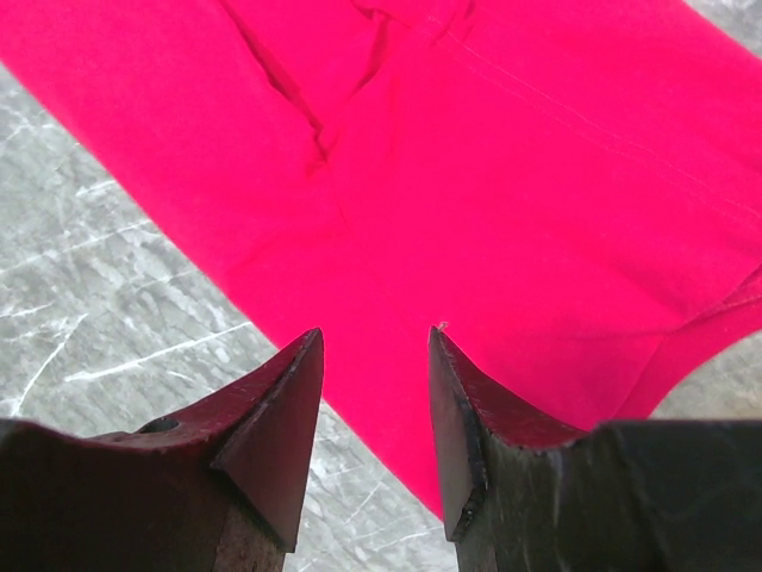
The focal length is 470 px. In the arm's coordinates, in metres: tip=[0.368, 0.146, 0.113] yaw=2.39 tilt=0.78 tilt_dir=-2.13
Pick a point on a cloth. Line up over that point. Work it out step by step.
Cloth: at (530, 175)
Spot straight below the gripper: (416, 299)
Gap right in the picture ≈ 0.054 m
Gap up in the picture ≈ 0.061 m
Picture right, in the arm's axes = (cos(yaw), sin(yaw)) = (cos(2.39), sin(2.39)) = (-0.731, 0.683)
Picture up, in the arm's axes = (-sin(yaw), cos(yaw)) = (-0.683, -0.731)
Move = gap right * picture right + gap up * picture up = 0.054 * (-0.731, 0.683) + 0.061 * (-0.683, -0.731) = (-0.081, -0.008) m
Target = tip + move = (0.368, 0.146) + (-0.081, -0.008) = (0.287, 0.138) m
Length of the move = sqrt((-0.081)^2 + (-0.008)^2) = 0.081 m
Lined up before moving (within 0.02 m)? 0.081 >= 0.02, so no
